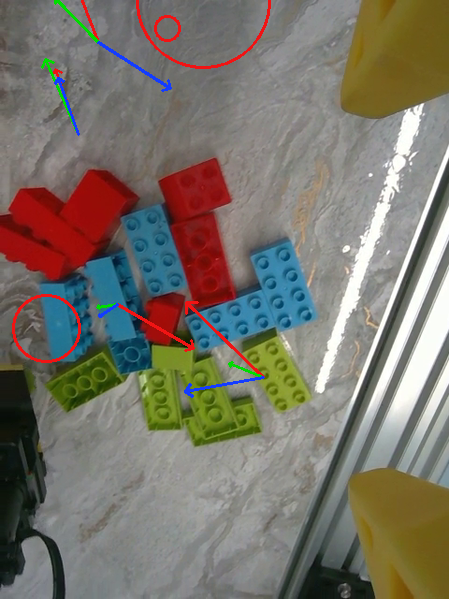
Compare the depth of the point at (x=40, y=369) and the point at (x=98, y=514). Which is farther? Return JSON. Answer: {"value": "point at (x=98, y=514)"}
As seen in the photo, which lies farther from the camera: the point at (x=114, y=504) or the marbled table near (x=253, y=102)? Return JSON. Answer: {"value": "point at (x=114, y=504)"}
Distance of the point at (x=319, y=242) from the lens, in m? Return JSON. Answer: {"value_m": 0.28}
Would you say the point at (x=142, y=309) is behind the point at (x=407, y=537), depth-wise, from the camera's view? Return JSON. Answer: {"value": true}
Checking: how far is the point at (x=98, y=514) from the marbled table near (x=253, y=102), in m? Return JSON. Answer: {"value_m": 0.41}
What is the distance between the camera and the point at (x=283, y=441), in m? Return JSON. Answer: {"value_m": 0.33}
